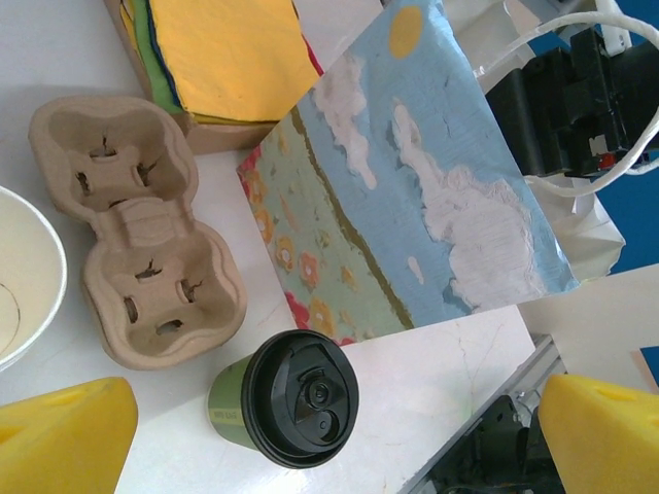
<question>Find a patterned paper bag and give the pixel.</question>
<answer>(412, 175)</answer>
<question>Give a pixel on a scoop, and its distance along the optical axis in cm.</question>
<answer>I can't tell, because I don't see any scoop.</answer>
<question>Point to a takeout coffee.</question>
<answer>(293, 399)</answer>
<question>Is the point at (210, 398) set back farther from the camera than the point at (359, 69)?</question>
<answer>Yes.</answer>
